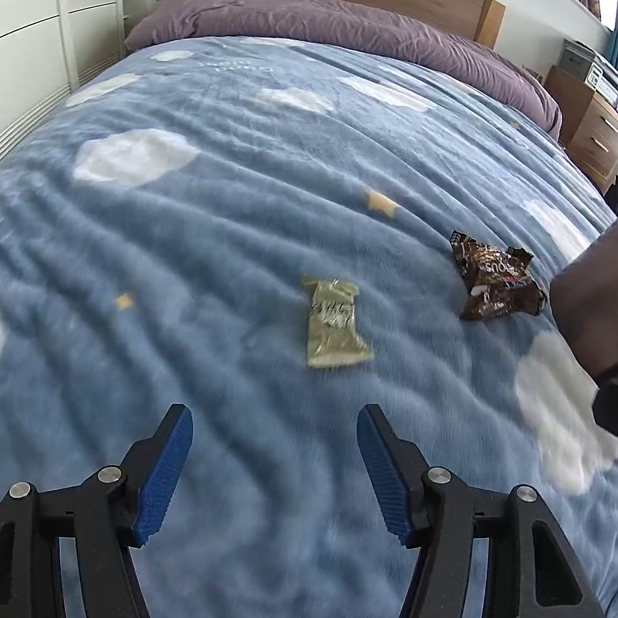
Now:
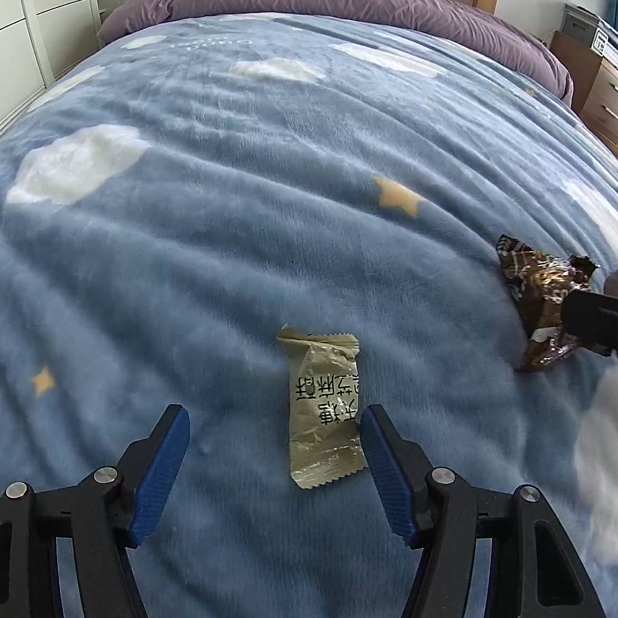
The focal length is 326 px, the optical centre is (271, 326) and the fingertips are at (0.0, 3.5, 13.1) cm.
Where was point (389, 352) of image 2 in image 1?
[370, 295]
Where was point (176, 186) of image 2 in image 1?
[225, 183]
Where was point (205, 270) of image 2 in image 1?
[251, 237]
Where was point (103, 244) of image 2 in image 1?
[174, 215]
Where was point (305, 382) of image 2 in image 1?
[315, 304]
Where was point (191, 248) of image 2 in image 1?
[240, 223]
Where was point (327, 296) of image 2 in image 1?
[330, 259]
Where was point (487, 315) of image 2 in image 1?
[439, 280]
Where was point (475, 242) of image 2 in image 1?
[435, 236]
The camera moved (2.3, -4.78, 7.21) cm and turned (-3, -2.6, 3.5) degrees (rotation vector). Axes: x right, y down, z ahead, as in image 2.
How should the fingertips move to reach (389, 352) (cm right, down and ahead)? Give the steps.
Match in image 1: (370, 295)
Lens distortion: small
Without the rotation = (370, 295) rotated by (3, 2.6, -3.5) degrees = (384, 270)
Disparity in y = 270 - 352 = -82 px
Pixels from centre = 270 - 326 = -56 px
Depth = (focal length * move down - pixels from centre * move ahead) / disparity = (326 * (-4.78) - (-56) * 7.21) / (-82) = (-1558.28 - (-403.76)) / (-82) = -1154.52 / (-82) = 14.1 cm
Right of the camera ~ 5.4 cm
Down from the camera ~ 1.1 cm
Offset = (right, down, depth) - fingertips = (5.4, 1.1, 14.1) - (0.0, 3.5, 13.1) = (5.4, -2.4, 1.0) cm
If I closed now, would that point be between the fingertips? no
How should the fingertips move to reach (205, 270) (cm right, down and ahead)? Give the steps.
Match in image 1: (251, 237)
Lens distortion: small
Without the rotation = (251, 237) rotated by (3, 2.6, -3.5) degrees = (260, 220)
Disparity in x = 260 - 205 = 55 px
Pixels from centre = 260 - 271 = -11 px
Depth = (focal length * move right - pixels from centre * move ahead) / disparity = (326 * 2.3 - (-11) * 7.21) / 55 = (749.8 - (-79.31)) / 55 = 829.11 / 55 = 15.1 cm
Right of the camera ~ -3.2 cm
Down from the camera ~ -2.7 cm
Offset = (right, down, depth) - fingertips = (-3.2, -2.7, 15.1) - (0.0, 3.5, 13.1) = (-3.2, -6.2, 2.0) cm
If I closed now, would that point be between the fingertips? no
